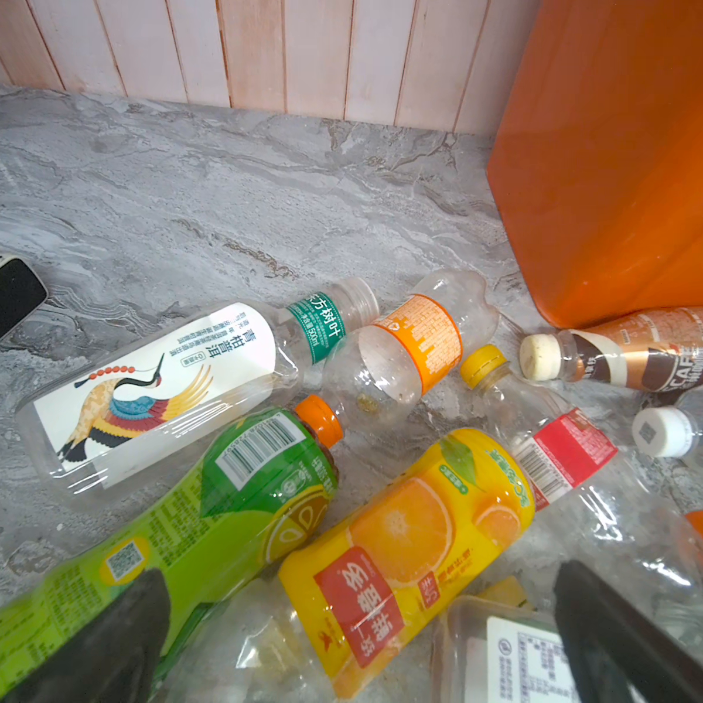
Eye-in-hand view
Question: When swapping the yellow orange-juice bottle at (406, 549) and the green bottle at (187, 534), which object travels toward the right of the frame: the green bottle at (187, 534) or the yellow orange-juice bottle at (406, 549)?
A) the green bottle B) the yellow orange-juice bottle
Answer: A)

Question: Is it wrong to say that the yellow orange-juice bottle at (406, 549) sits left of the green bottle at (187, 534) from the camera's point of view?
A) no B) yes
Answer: B)

